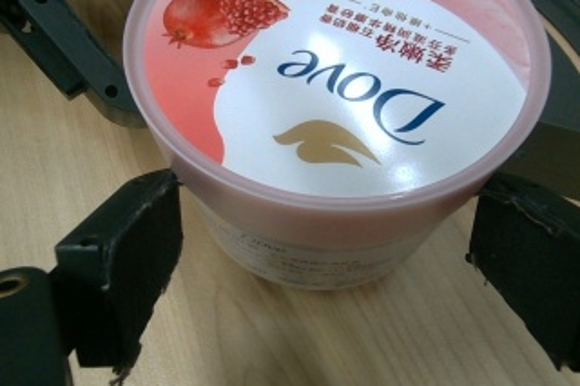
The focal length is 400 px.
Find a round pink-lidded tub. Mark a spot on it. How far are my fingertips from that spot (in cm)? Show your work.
Where the fingertips would meet: pixel (318, 196), depth ≈ 11.2 cm
Round pink-lidded tub: pixel (339, 75), depth ≈ 7.4 cm
Forward = object depth - fingertip depth = 7.4 - 11.2 = -3.8 cm
Right of the fingertips ≈ 0.1 cm
Down from the fingertips ≈ -2.5 cm
Straight-line distance = sqrt(forward^2 + right^2 + down^2) = sqrt((-3.8)^2 + 0.1^2 + (-2.5)^2) = 4.5 cm
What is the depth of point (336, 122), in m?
0.070
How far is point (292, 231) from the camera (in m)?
0.072
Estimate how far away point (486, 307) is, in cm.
15.2
